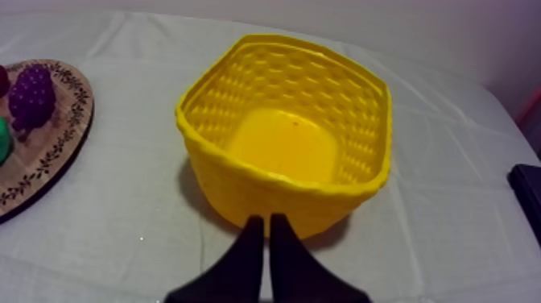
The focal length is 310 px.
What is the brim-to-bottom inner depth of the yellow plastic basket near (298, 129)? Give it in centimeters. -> roughly 10.7 centimetres
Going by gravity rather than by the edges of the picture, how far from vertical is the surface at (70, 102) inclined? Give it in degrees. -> roughly 82°
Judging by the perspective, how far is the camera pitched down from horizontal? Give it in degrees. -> roughly 46°
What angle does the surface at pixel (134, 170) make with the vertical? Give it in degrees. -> roughly 90°
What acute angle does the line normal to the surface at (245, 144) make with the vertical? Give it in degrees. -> roughly 0°
